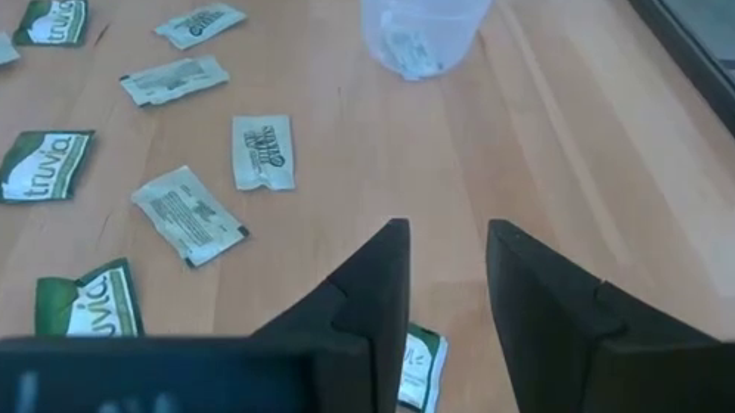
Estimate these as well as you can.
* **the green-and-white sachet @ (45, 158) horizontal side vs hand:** Left.
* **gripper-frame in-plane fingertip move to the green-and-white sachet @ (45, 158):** Left 20.4 cm, down 2.7 cm.
